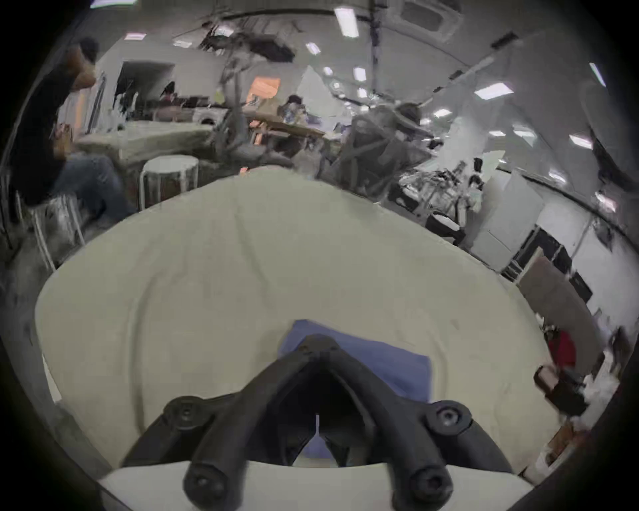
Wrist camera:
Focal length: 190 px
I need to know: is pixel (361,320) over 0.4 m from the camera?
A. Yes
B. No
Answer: B.
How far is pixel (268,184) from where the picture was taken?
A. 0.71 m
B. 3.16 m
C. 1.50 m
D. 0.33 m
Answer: A.
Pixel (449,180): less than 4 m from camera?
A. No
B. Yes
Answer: B.
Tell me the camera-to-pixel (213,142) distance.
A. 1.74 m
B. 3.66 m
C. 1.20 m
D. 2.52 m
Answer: C.
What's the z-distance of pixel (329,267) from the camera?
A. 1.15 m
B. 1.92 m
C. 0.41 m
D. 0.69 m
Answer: C.
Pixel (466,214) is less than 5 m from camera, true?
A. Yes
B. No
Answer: A.
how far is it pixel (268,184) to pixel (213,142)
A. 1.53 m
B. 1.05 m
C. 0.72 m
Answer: B.
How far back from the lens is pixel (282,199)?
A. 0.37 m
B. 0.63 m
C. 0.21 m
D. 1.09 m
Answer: B.
